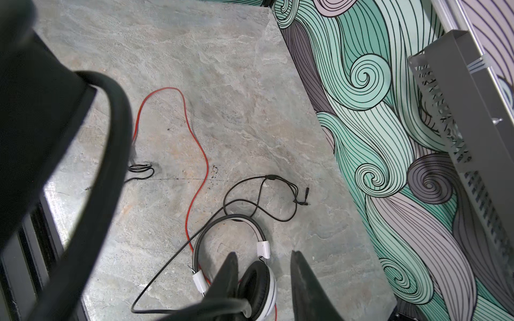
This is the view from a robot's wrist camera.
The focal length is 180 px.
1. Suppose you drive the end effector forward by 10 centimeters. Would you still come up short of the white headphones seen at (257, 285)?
yes
